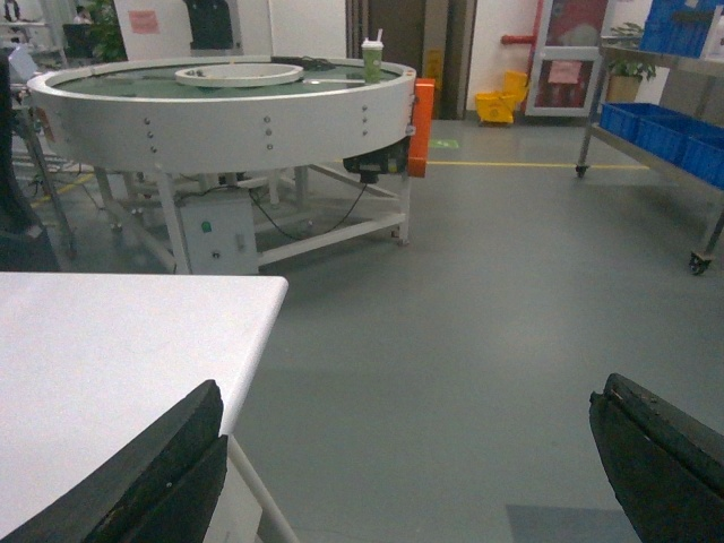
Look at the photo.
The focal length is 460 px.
**Which one is more in the foreground, the surface at (401, 152) or the surface at (203, 204)?**
The surface at (203, 204)

**Depth estimate for the surface at (401, 126), please.**
1.94 metres

**Compare the depth of the surface at (401, 166) and the surface at (126, 406); which is closer to the camera?**
The surface at (126, 406)

**The surface at (198, 442) is how far from the camera?**
0.09 metres

**Guess how far the surface at (137, 333) is from the lens.**
0.54 metres

